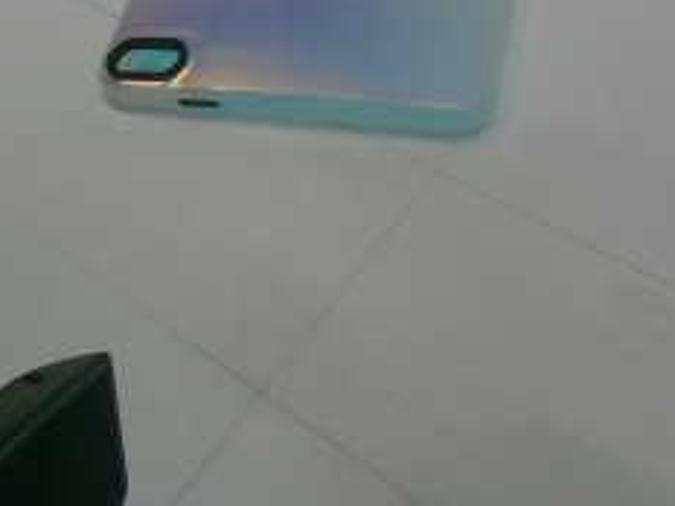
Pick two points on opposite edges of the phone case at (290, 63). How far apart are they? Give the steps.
Actual size ≈ 14.5 cm
Edge pixels: (103, 63), (501, 63)
Size in pixels = 501 − 103 = 398 px
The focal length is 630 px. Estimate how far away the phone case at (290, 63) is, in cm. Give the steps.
Depth = focal length × actual size / size in pixels = 630 × 14.5 / 398 = 23.0 cm
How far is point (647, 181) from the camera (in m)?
0.199
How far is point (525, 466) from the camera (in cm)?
17.0
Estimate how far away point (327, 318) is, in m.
0.193
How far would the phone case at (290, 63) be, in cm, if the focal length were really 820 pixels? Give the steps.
Depth = focal length × actual size / size in pixels = 820 × 14.5 / 398 = 29.9 cm
